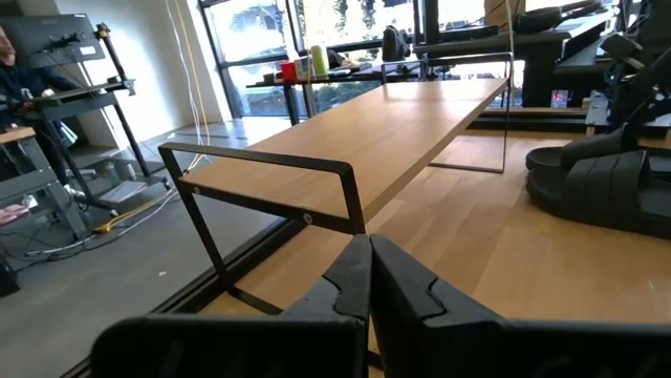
Question: Distance of the spot at pixel (42, 18) from the lens? I need it in cm. Round it. Don't use digits.
Answer: two hundred thirty-three centimetres

Question: Compared with the spot at pixel (38, 255), is the spot at pixel (142, 207) farther from the camera? Answer yes or no.
Answer: yes

Question: Taking depth into account, what's the distance between the spot at pixel (105, 319) and the spot at pixel (58, 23)? I need it in cm. Round it. Don't use digits.
Answer: two hundred fourteen centimetres

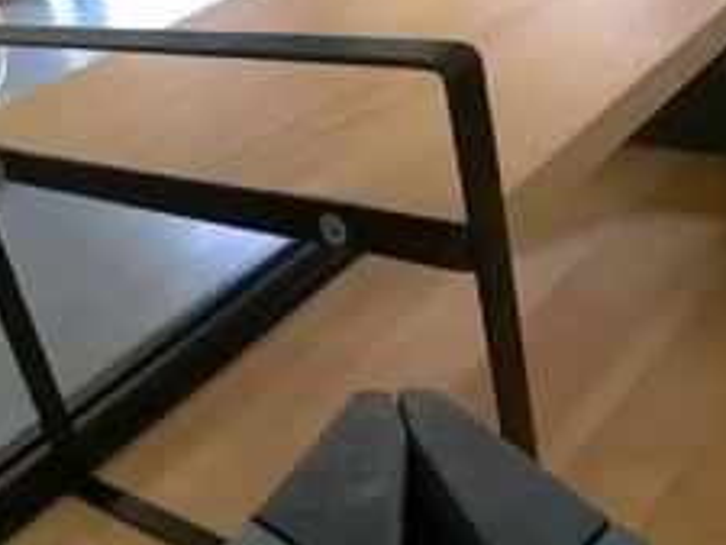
Question: Distance of the spot at pixel (314, 424) from the lens? I need it in cm. Round it. Don't use digits.
Answer: forty centimetres

Question: Compared with the spot at pixel (59, 304), is the spot at pixel (146, 411) farther from the camera? Answer yes or no.
Answer: no

Question: Taking depth into account, what's the distance between the spot at pixel (146, 411) and the spot at pixel (137, 285)? I need it in cm. Round it. Don't use digits.
Answer: two hundred centimetres

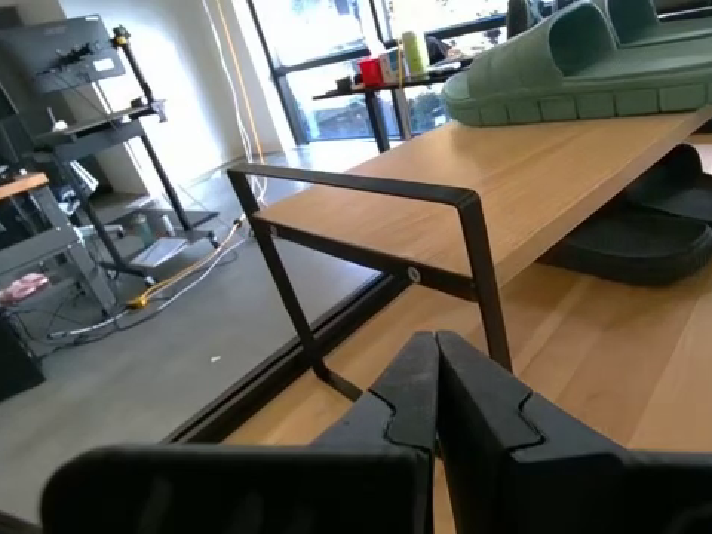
Question: Distance of the spot at pixel (101, 401) from the lens? I need it in cm. Round it. Don't use digits.
Answer: two hundred twelve centimetres

Question: Compared with the spot at pixel (45, 424), is the spot at pixel (46, 297) farther from the camera? Answer yes or no.
Answer: yes

Question: Taking depth into account, what's the distance between the spot at pixel (306, 113) and the spot at pixel (46, 297)? I need it in cm. Round it. Don't use digits.
Answer: two hundred forty-three centimetres

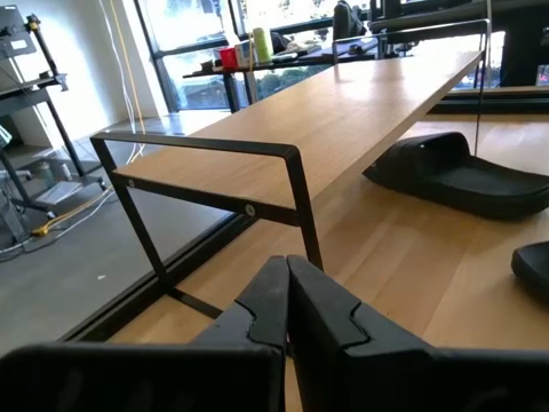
Question: Distance of the spot at pixel (541, 254) from the lens? I need it in cm. Round it. Don't use digits.
Answer: thirty-one centimetres

Question: Compared with the spot at pixel (176, 66), is the spot at pixel (477, 124) farther from the camera? Answer yes or no.
Answer: no

Question: Taking depth into account, what's the distance between the spot at pixel (376, 187) and the spot at pixel (387, 120)? I need it in cm. Round it. Don't use digits.
Answer: twenty-four centimetres

